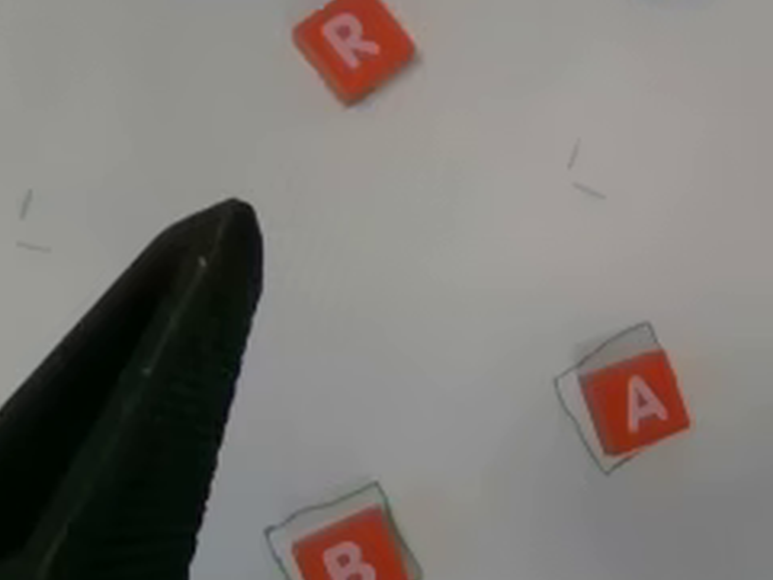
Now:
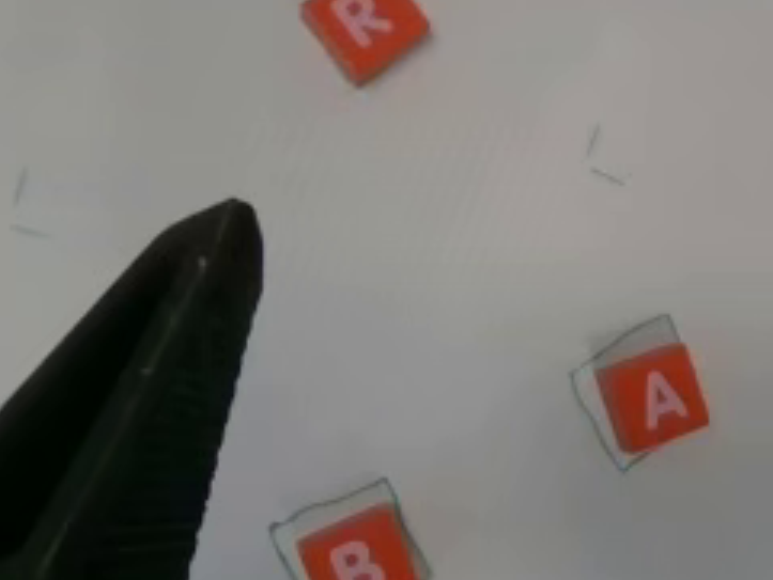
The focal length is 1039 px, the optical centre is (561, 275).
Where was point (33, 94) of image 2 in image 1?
[37, 117]
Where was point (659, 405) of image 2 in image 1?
[640, 409]
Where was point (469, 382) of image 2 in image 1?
[458, 389]
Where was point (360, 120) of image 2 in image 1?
[351, 137]
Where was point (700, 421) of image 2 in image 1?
[681, 424]
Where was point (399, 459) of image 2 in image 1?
[390, 464]
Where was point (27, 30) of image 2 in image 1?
[31, 56]
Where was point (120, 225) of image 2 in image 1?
[120, 241]
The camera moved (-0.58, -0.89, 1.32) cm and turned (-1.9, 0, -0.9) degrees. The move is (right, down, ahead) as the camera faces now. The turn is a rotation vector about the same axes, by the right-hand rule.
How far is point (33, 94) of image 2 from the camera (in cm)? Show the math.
Same point in image 1: (37, 117)
Lens distortion: small
Corrected for the turn = (37, 117) rotated by (1.9, 0, 0.9) degrees = (37, 73)
Disparity in y = 73 − 94 = -21 px
Pixels from centre = 73 − 275 = -202 px
Depth = (focal length × move down − pixels from centre × move ahead) / disparity = (1039 × (-0.89) − (-202) × 1.32) / (-21) = (-924.71 − (-266.64)) / (-21) = -658.07 / (-21) = 31.3 cm
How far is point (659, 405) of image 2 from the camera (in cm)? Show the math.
Same point in image 1: (640, 409)
Lens distortion: small
Corrected for the turn = (640, 409) rotated by (1.9, 0, 0.9) degrees = (638, 375)
Disparity in y = 375 − 405 = -30 px
Pixels from centre = 375 − 275 = 100 px
Depth = (focal length × move down − pixels from centre × move ahead) / disparity = (1039 × (-0.89) − 100 × 1.32) / (-30) = (-924.71 − 132) / (-30) = -1056.71 / (-30) = 35.2 cm
